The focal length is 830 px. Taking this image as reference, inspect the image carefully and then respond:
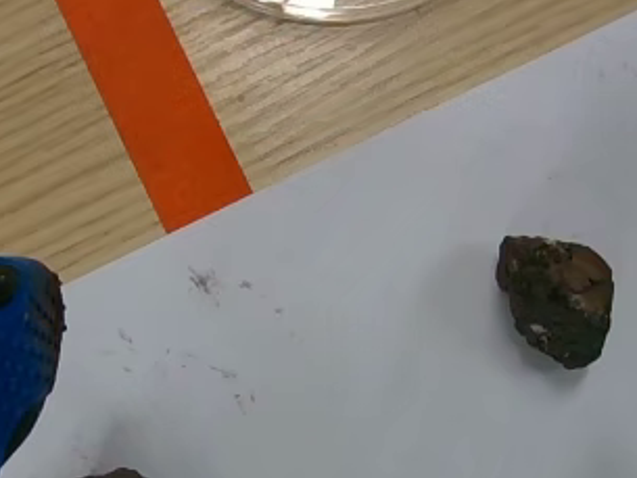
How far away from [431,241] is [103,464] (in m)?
0.08

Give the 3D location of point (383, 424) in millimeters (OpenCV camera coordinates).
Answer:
(13, 39, 168)

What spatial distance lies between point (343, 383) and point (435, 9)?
3.27 inches

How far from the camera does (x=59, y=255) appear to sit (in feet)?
0.56

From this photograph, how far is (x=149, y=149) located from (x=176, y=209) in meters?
0.01

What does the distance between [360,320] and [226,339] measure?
1.10 inches

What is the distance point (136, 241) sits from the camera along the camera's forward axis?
0.563 feet

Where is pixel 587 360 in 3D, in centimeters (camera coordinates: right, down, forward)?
(5.3, 2.4, 16.0)

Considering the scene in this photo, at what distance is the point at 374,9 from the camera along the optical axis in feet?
0.59

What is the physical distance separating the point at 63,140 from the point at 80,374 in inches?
1.94

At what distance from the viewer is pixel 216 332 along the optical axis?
0.17 m

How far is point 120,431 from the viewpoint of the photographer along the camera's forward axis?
6.53 inches

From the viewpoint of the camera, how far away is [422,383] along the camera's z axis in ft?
0.56

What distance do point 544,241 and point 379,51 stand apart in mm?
54

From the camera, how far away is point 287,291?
0.17 m

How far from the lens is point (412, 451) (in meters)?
0.17

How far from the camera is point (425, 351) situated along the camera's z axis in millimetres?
171

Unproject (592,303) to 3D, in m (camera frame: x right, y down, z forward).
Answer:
(0.051, 0.012, 0.152)
